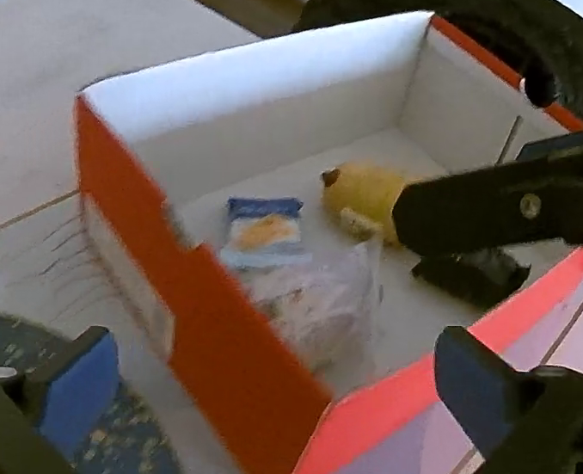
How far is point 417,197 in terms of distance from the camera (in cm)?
15.7

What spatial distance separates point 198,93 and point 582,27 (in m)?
0.55

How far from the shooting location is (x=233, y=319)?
25.4 cm

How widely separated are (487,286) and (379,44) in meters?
0.19

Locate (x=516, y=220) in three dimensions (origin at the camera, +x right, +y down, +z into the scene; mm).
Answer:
(51, -3, 140)

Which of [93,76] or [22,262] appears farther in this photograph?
[93,76]

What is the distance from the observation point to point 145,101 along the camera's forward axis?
1.134ft

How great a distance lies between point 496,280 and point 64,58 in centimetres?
39.5

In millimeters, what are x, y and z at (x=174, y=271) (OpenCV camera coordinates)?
(-53, 16, 287)

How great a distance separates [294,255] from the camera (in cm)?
34.6

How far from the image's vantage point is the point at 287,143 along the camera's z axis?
1.485 feet

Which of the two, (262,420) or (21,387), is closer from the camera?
(21,387)

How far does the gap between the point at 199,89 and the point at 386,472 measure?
0.24m

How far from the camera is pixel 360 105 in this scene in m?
0.48

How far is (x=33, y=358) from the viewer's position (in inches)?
12.78

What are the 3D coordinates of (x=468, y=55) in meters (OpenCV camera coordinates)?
(0.128, -0.129, 0.440)

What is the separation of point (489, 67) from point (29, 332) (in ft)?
1.14

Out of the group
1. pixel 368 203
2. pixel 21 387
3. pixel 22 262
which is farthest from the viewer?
pixel 368 203

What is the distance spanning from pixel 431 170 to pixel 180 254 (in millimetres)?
278

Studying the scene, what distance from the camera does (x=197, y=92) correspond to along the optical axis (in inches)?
14.43

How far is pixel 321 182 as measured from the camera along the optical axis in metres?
0.46

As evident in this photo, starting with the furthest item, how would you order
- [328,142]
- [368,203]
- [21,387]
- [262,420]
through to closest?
[328,142] > [368,203] > [262,420] > [21,387]

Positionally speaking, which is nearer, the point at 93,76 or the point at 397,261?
the point at 397,261
